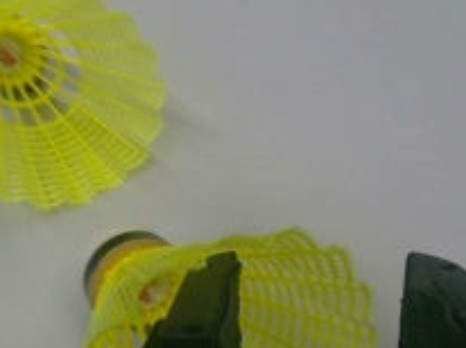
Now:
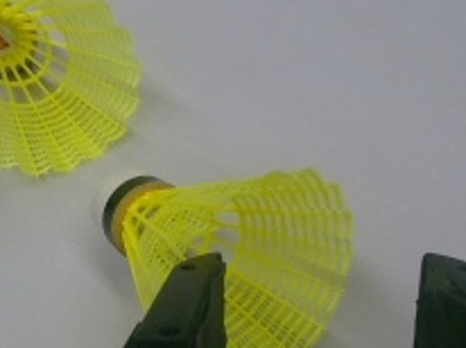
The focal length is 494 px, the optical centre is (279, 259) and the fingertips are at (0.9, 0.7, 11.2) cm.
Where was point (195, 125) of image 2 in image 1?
[222, 150]
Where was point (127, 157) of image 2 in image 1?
[149, 186]
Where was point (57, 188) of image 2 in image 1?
[70, 223]
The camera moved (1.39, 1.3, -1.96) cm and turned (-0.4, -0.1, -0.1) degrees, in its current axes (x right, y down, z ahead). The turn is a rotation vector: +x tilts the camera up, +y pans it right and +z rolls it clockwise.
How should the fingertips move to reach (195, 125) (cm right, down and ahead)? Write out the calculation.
Match in image 1: (222, 150)
Lens distortion: small
Corrected for the turn = (222, 150) rotated by (0.4, 0.1, 0.1) degrees = (223, 146)
Disparity in x = 223 - 195 = 28 px
Pixels from centre = 223 - 279 = -56 px
Depth = (focal length × move right - pixels from centre × move ahead) / disparity = (494 × 1.39 - (-56) × (-1.96)) / 28 = (686.66 - 109.76) / 28 = 576.9 / 28 = 20.6 cm
Right of the camera = (x - centre x) × depth / focal length = (195 - 279) × 20.6 / 494 = -3.5 cm
Down from the camera = (y - centre y) × depth / focal length = (125 - 259) × 20.6 / 494 = -5.6 cm
Offset = (right, down, depth) - fingertips = (-3.5, -5.6, 20.6) - (0.9, 0.7, 11.2) = (-4.4, -6.3, 9.4) cm
Would the fingertips close on that exact spot? no
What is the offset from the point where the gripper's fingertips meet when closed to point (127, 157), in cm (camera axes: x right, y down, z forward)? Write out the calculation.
Match in image 1: (149, 186)
Lens distortion: small
Corrected for the turn = (149, 186) rotated by (0.4, 0.1, 0.1) degrees = (150, 182)
Disparity in y = 182 - 157 = 25 px
Pixels from centre = 182 - 259 = -77 px
Depth = (focal length × move down - pixels from centre × move ahead) / disparity = (494 × 1.3 - (-77) × (-1.96)) / 25 = (642.2 - 150.92) / 25 = 491.28 / 25 = 19.7 cm
Right of the camera = (x - centre x) × depth / focal length = (127 - 279) × 19.7 / 494 = -6.1 cm
Down from the camera = (y - centre y) × depth / focal length = (157 - 259) × 19.7 / 494 = -4.1 cm
Offset = (right, down, depth) - fingertips = (-6.1, -4.1, 19.7) - (0.9, 0.7, 11.2) = (-7.0, -4.8, 8.5) cm
Would the fingertips close on that exact spot? no
